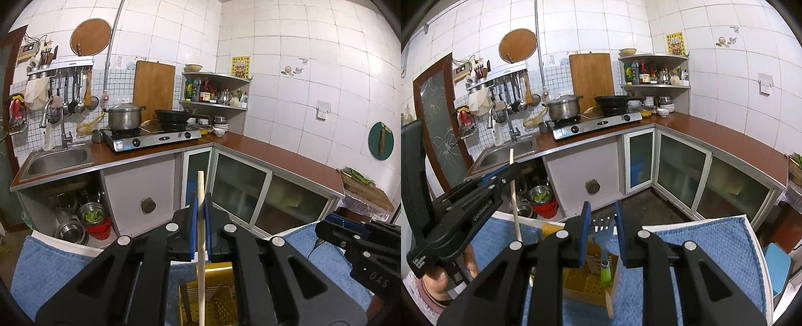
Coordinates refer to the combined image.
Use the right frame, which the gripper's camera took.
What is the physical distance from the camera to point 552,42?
3.444ft

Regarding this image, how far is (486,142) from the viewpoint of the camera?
1.177 metres

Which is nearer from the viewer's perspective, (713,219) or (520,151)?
(713,219)

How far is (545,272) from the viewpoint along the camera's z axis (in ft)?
0.162

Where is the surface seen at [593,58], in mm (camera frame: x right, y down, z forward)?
(-83, -1047, 1266)

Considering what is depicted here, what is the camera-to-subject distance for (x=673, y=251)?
6.6cm

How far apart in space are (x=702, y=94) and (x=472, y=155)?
2.374 m

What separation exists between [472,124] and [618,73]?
5.103ft

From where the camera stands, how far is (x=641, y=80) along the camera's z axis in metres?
1.360

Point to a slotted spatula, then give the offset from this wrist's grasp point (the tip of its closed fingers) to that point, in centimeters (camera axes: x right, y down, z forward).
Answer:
(602,236), offset (0.0, 1.9, -2.0)

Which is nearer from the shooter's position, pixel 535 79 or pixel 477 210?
pixel 477 210

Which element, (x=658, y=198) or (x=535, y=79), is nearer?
(x=535, y=79)

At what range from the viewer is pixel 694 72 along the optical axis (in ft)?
3.695

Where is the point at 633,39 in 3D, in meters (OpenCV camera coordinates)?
(0.360, -1.450, 1.315)

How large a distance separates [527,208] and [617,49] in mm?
1817

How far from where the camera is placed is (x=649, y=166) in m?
1.393

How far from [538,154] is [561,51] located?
102.4 centimetres

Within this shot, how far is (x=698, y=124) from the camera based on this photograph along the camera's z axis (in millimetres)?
1127
